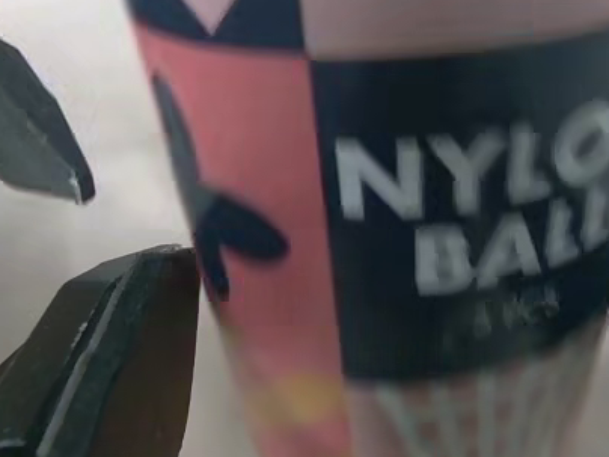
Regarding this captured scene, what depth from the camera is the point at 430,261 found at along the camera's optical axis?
6.0 centimetres

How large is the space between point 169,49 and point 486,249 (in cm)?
3.8

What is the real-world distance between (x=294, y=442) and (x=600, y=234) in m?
0.049

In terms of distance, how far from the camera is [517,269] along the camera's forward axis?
6.3cm

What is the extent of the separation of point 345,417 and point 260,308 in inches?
0.69

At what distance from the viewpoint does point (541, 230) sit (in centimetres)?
6.1

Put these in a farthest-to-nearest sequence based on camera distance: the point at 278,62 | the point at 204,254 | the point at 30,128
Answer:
the point at 30,128
the point at 204,254
the point at 278,62

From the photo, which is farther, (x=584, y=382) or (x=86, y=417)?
(x=584, y=382)

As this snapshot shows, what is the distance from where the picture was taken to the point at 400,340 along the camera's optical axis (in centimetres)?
6.6

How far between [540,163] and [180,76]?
1.47 inches

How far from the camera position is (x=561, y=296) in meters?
0.069

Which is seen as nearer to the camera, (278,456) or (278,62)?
(278,62)

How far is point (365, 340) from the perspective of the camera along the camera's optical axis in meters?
0.066

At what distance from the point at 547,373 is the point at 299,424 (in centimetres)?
3.3

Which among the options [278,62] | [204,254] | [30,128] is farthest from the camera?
[30,128]

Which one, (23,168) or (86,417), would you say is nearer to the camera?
(86,417)

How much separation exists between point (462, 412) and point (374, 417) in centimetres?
1.1

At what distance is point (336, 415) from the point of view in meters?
0.075

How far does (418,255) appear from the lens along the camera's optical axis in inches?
2.36

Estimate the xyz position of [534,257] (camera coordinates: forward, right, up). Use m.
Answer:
(0.063, 0.025, -0.003)

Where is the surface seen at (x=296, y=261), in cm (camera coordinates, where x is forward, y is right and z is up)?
(6.4, -0.1, -0.4)

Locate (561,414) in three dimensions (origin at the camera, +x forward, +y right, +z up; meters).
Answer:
(0.083, 0.036, -0.026)

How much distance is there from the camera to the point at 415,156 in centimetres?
5.5
